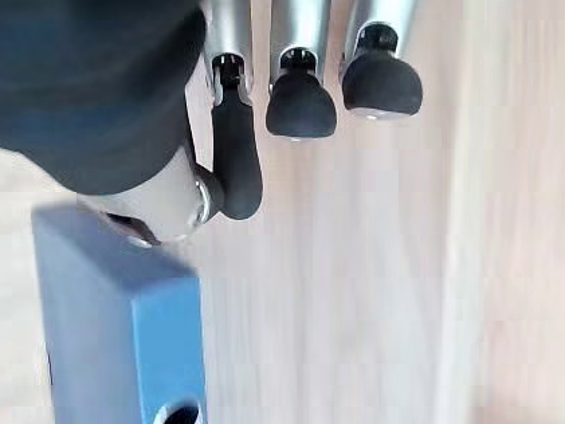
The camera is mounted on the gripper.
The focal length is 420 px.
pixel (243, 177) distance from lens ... 130 mm
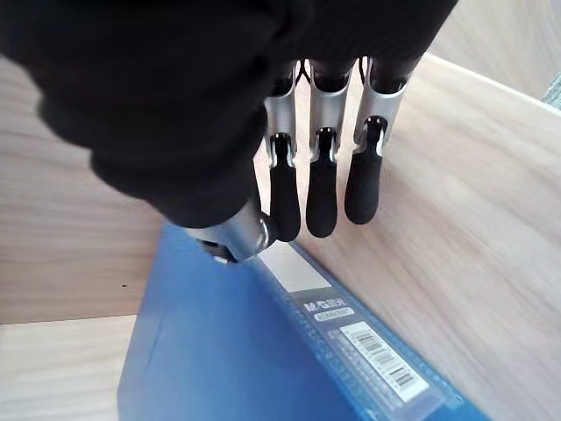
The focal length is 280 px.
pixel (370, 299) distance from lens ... 128 mm
